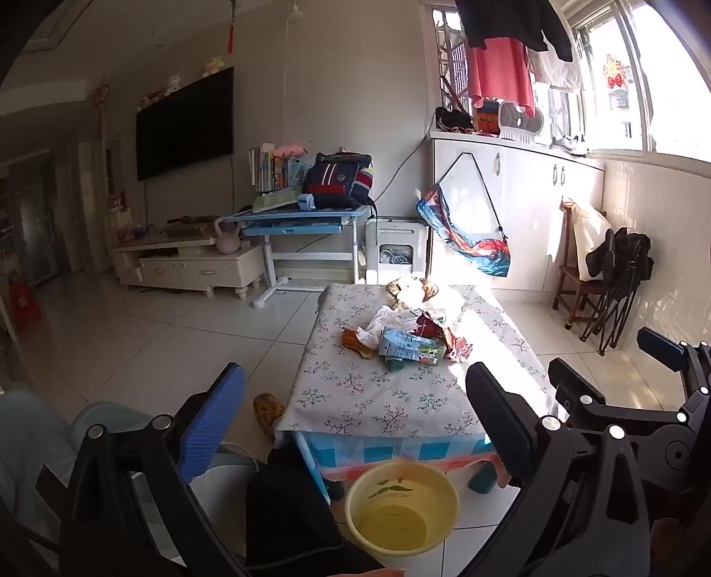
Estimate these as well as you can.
Operator: How far is the point at <363, 453> from me, looking through this camera?
Options: 1.7 metres | 0.2 metres | 0.9 metres | 0.5 metres
Robot: 0.5 metres
Operator: What is the depth separation between the point at <326, 432> and the point at <344, 136>, the farther of the two?
Options: 2.3 metres | 1.6 metres | 3.3 metres | 1.1 metres
Robot: 1.1 metres
Operator: How far is the point at <296, 221> from where the picture was taken?
Options: 1.4 metres | 2.5 metres
Robot: 1.4 metres
Operator: Which of the point at <322, 468> and the point at <173, 255> is at the greater distance from the camera?
Options: the point at <322, 468> | the point at <173, 255>
Robot: the point at <173, 255>
Operator: Depth of the point at <219, 192> from the viewer?
Options: 0.9 metres | 3.8 metres | 1.8 metres
Robot: 1.8 metres
Operator: Next, the distance between the point at <322, 468> and the point at <219, 192>.
Options: 2.0 metres | 1.0 metres
Robot: 2.0 metres
